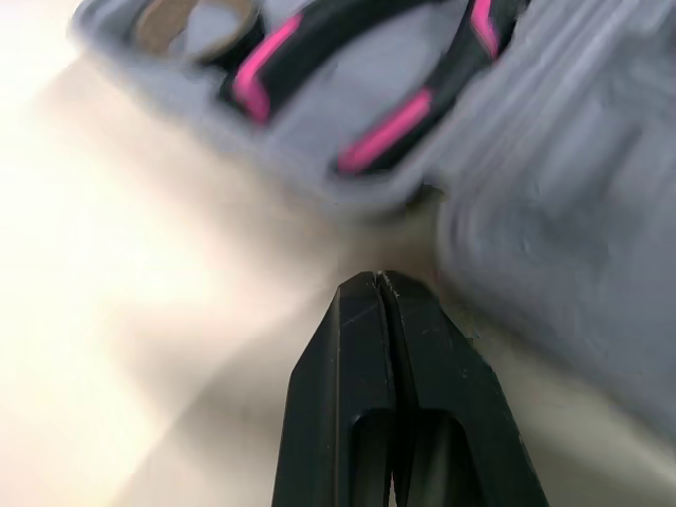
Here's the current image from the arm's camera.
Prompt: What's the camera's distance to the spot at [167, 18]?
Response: 14.2 centimetres.

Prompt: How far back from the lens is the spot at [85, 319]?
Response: 10.6 centimetres.

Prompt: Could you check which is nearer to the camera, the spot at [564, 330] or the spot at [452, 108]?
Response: The spot at [564, 330].

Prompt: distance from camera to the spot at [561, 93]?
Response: 10.8 centimetres.

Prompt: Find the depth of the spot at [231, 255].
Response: 10.9 centimetres.

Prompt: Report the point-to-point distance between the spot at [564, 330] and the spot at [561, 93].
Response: 6.4 centimetres.

